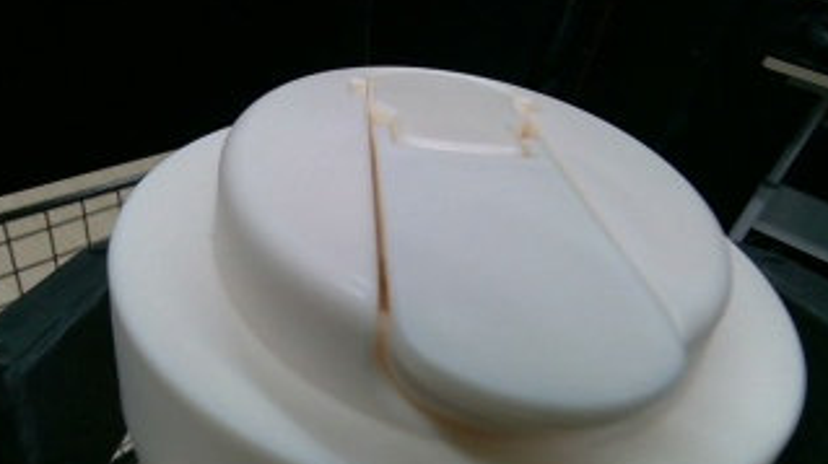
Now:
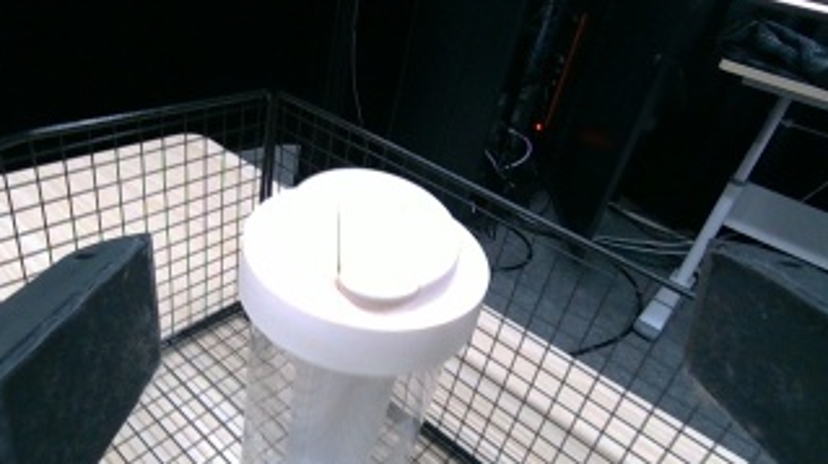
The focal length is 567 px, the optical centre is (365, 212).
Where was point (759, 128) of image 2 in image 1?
[796, 128]
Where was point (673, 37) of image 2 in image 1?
[711, 31]
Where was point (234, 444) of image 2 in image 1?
out of view
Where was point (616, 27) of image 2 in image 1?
[648, 18]
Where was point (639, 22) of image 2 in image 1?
[674, 13]
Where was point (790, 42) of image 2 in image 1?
out of view
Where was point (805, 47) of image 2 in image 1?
out of view
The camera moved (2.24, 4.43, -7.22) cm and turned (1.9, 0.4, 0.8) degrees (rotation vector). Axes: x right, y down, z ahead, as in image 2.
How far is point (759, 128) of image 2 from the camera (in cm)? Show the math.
In image 1: (796, 128)
Lens distortion: small
Corrected for the turn = (796, 128) rotated by (-1.9, -0.4, -0.8) degrees = (787, 142)
Shift in x = 787 - 759 = 28 px
Pixels from centre = 787 - 365 = 422 px
Depth = (focal length * move right - pixels from centre * move ahead) / shift = (567 * 2.24 - 422 * (-7.22)) / 28 = (1270.08 - (-3046.84)) / 28 = 4316.92 / 28 = 154.2 cm
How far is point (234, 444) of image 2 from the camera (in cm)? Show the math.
In image 1: out of view, so can't triangulate
Estimated depth: about 31.5 cm
